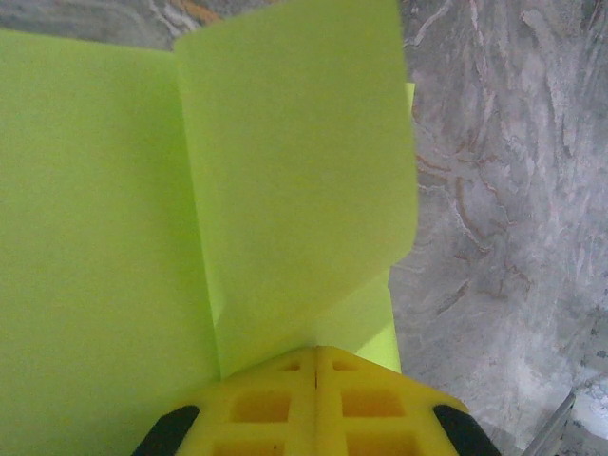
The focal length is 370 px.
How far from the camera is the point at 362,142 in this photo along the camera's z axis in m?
0.083

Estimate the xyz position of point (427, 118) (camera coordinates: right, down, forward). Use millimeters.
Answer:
(32, -30, 102)

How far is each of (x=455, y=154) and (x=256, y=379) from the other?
0.090m

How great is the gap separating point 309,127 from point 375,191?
2.7 cm

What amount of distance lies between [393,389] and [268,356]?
0.027m

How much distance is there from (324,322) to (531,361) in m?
0.264

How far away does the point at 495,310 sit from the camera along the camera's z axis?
186mm

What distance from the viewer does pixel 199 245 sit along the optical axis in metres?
0.064

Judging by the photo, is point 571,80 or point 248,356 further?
point 571,80

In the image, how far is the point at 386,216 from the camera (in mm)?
96

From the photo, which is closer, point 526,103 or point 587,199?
point 526,103

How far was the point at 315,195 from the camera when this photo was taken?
0.077 m

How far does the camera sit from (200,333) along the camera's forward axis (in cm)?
6.8

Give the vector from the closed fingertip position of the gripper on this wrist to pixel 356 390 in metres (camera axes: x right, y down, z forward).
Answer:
(0.008, -0.004, -0.022)

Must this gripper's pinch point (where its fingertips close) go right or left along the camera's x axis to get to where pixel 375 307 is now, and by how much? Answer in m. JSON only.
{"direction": "right", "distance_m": 0.017}

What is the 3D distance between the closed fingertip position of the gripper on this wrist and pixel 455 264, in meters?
0.074

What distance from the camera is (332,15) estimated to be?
69 mm

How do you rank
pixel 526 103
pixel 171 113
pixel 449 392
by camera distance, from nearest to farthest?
pixel 171 113
pixel 526 103
pixel 449 392

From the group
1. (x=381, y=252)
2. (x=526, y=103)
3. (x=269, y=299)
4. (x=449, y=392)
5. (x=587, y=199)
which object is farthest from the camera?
(x=587, y=199)

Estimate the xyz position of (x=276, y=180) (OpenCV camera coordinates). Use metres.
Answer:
(-0.006, -0.009, 0.070)

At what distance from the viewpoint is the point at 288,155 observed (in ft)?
0.231

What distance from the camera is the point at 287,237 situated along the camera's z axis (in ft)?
0.247

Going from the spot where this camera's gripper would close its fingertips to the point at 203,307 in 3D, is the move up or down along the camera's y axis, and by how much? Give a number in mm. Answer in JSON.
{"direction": "up", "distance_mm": 21}

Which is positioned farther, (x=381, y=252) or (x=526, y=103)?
(x=526, y=103)

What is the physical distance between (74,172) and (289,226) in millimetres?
38

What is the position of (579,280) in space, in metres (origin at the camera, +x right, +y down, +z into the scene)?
(0.243, 0.047, 0.331)
